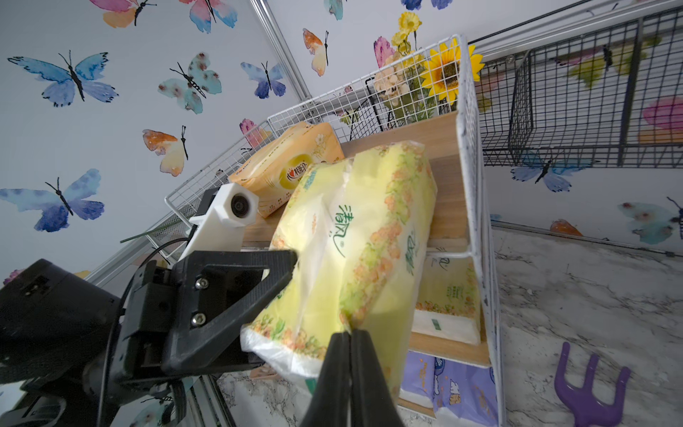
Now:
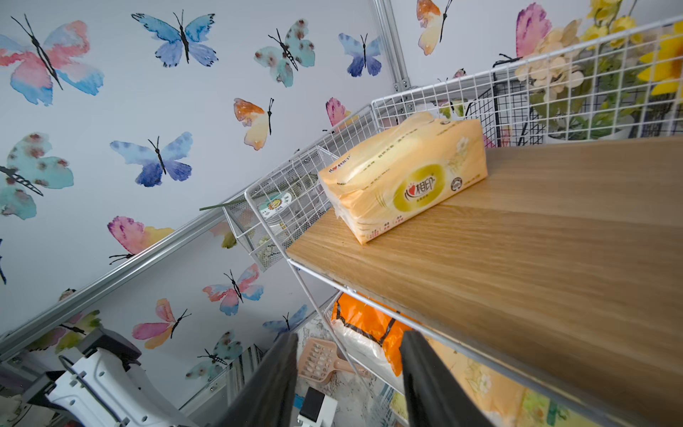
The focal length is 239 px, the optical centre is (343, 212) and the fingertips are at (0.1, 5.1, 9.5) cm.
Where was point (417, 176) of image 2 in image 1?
[293, 163]
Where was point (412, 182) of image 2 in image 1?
[290, 168]
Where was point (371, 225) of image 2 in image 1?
[267, 202]
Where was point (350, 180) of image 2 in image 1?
[250, 176]
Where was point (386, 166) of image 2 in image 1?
[272, 160]
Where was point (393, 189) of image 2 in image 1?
[277, 174]
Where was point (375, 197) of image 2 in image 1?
[265, 181]
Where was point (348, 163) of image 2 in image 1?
[249, 165]
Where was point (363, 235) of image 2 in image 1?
[263, 210]
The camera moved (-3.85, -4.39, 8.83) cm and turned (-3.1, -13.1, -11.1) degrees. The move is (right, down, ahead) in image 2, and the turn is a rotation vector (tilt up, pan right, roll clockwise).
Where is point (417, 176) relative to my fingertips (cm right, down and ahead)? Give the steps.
In image 1: (293, 163)
Lens distortion: small
With the camera's turn undone = (293, 163) rotated by (3.1, 13.1, 11.1) degrees = (359, 147)
Shift in x = 359 - 417 = -58 px
Pixels from centre = 359 - 343 = 16 px
Depth = (focal length * move right - pixels from centre * move ahead) / shift = (239 * (-3.85) - 16 * 8.83) / (-58) = (-920.15 - 141.28) / (-58) = -1061.43 / (-58) = 18.3 cm
Right of the camera ≈ 5.7 cm
Down from the camera ≈ -2.6 cm
Offset = (right, down, depth) - fingertips = (5.7, -2.6, 18.3) - (0.1, 5.1, 9.5) = (5.6, -7.7, 8.8) cm
Between the fingers? no
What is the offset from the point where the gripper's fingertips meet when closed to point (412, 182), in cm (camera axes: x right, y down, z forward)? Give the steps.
In image 1: (290, 168)
Lens distortion: small
With the camera's turn undone = (290, 168) rotated by (3.1, 13.1, 11.1) degrees = (355, 151)
Shift in x = 355 - 412 = -57 px
Pixels from centre = 355 - 343 = 12 px
Depth = (focal length * move right - pixels from centre * move ahead) / shift = (239 * (-3.85) - 12 * 8.83) / (-57) = (-920.15 - 105.96) / (-57) = -1026.11 / (-57) = 18.0 cm
Right of the camera ≈ 5.2 cm
Down from the camera ≈ -2.1 cm
Offset = (right, down, depth) - fingertips = (5.2, -2.1, 18.0) - (0.1, 5.1, 9.5) = (5.1, -7.2, 8.5) cm
Between the fingers? no
